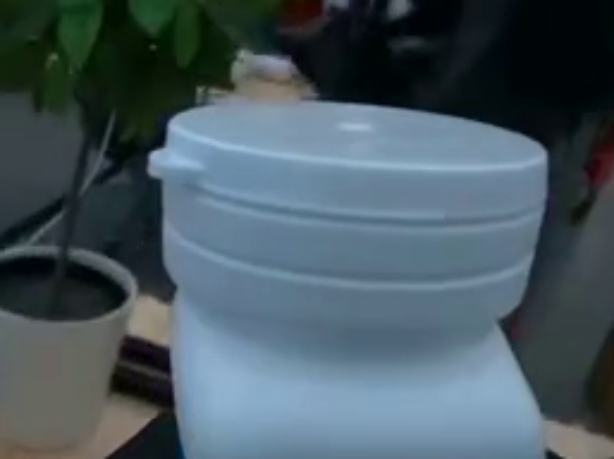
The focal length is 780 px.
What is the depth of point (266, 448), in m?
0.07
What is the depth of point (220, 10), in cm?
45.9
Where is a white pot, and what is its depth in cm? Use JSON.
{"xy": [51, 338], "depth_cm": 59.2}
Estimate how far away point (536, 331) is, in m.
2.90
